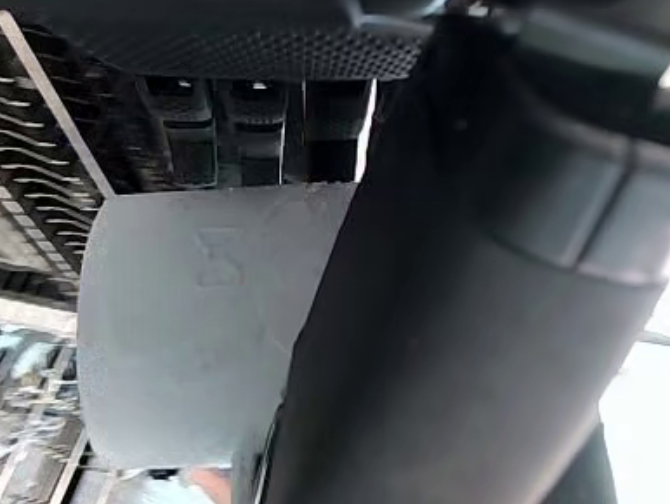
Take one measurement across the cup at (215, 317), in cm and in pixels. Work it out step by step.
True size ≈ 5.2 cm
Endpoints: (213, 191), (219, 464)
Apparent size = √((219 - 213)² + (464 - 191)²) = 273 px
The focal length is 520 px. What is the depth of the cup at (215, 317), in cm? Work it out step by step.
Depth = focal length · true size / apparent size = 520 · 5.2 / 273 = 9.9 cm
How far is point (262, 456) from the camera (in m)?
0.093
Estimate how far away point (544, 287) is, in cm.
4.3
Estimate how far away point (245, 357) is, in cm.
9.5
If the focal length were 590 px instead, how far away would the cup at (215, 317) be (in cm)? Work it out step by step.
Depth = focal length · true size / apparent size = 590 · 5.2 / 273 = 11.2 cm
